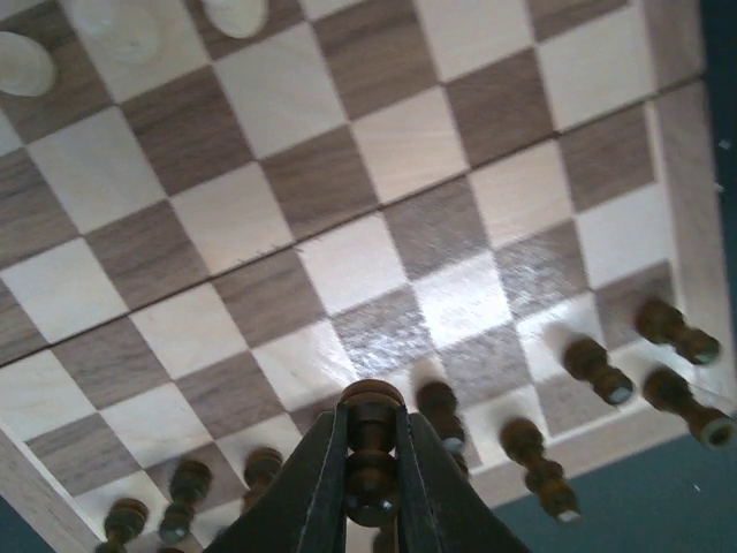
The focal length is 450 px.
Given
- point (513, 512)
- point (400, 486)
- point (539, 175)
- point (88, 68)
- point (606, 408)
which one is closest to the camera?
point (400, 486)

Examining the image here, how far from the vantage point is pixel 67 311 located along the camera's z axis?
0.490 feet

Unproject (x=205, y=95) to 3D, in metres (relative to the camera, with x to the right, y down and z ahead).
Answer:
(-0.048, -0.054, 0.132)

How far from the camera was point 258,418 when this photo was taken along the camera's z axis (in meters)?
0.17

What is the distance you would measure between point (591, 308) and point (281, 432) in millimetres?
127

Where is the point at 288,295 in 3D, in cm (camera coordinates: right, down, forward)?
(-2.8, 0.5, 15.5)

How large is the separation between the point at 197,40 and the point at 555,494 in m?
0.18

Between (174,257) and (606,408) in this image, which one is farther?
(606,408)

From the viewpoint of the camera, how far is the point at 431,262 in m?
0.16

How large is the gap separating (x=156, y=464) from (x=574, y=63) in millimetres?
204

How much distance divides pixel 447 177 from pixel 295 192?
49 mm

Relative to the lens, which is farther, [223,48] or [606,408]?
[606,408]

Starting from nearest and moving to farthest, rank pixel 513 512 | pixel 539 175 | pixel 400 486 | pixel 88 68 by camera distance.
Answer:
1. pixel 400 486
2. pixel 88 68
3. pixel 539 175
4. pixel 513 512

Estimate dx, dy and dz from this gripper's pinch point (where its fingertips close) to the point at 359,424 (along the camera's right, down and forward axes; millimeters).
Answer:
(-3, -3, -2)

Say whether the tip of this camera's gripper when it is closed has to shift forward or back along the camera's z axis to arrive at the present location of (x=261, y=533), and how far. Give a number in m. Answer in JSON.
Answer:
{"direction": "back", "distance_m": 0.045}

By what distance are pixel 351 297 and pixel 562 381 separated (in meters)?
0.09

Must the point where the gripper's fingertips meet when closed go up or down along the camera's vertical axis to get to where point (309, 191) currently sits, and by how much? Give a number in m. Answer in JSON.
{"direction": "up", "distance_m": 0.061}

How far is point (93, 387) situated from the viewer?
0.16 meters

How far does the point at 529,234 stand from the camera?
15.6 centimetres

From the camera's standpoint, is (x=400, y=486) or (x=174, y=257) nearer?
(x=400, y=486)

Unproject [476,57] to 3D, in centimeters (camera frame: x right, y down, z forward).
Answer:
(3.2, -6.7, 13.5)

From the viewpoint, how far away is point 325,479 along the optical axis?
6.3 centimetres

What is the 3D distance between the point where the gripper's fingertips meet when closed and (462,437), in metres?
0.07

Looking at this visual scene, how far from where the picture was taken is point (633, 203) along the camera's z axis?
6.12 inches

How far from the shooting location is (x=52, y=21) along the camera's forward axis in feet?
0.40

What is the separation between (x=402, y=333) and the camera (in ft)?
0.54

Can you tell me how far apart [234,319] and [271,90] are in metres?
0.08
